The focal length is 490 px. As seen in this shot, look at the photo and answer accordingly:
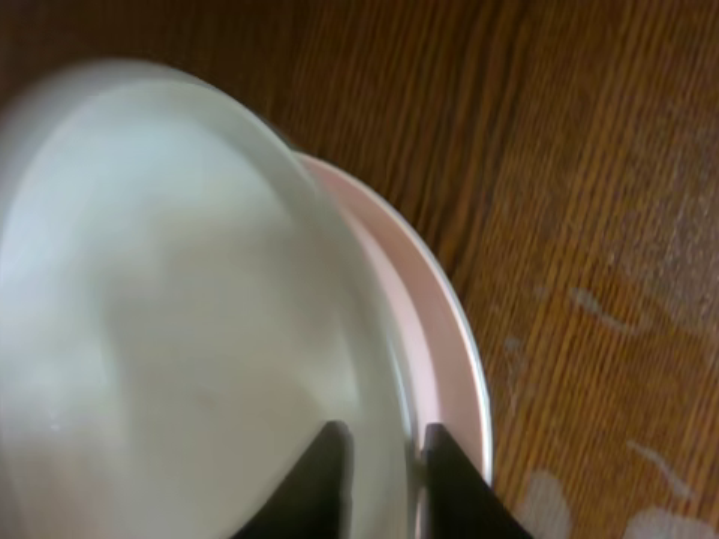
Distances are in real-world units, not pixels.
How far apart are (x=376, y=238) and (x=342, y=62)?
0.07m

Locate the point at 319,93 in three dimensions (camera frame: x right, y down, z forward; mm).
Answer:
(-15, -67, 185)

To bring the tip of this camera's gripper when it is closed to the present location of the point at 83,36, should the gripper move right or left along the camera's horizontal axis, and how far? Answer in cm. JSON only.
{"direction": "left", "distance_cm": 14.3}

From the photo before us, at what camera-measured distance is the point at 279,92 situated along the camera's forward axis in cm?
19.3

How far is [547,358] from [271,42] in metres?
0.16

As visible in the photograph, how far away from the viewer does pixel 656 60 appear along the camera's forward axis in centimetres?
13.6

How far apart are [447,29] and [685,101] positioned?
0.08 meters

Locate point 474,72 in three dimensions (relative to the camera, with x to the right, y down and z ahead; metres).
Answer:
(0.038, -0.066, 0.160)

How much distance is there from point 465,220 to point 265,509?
0.12m

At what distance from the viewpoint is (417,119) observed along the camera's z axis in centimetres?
16.7

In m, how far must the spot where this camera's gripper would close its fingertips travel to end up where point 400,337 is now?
0.07

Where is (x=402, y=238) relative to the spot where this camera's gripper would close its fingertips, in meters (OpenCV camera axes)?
(0.010, -0.044, 0.061)

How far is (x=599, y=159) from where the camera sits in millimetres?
141

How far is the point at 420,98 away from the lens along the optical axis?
167mm

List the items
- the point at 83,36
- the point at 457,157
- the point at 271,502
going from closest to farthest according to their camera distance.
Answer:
the point at 271,502
the point at 457,157
the point at 83,36

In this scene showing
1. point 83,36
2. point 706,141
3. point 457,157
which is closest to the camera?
point 706,141

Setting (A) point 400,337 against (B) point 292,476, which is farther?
(A) point 400,337

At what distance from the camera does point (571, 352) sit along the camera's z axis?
0.463 ft

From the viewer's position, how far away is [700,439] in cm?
12.6

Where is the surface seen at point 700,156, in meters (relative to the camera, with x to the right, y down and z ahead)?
(0.095, -0.032, 0.130)

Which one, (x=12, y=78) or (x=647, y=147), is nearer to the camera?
(x=647, y=147)

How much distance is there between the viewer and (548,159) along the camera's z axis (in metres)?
0.15

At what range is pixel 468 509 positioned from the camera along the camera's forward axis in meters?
0.06

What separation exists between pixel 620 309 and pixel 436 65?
100 mm

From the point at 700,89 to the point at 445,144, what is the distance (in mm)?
74

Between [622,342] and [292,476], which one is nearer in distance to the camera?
[292,476]

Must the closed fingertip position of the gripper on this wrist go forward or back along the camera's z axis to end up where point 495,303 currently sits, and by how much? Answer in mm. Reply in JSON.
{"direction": "forward", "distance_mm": 57}
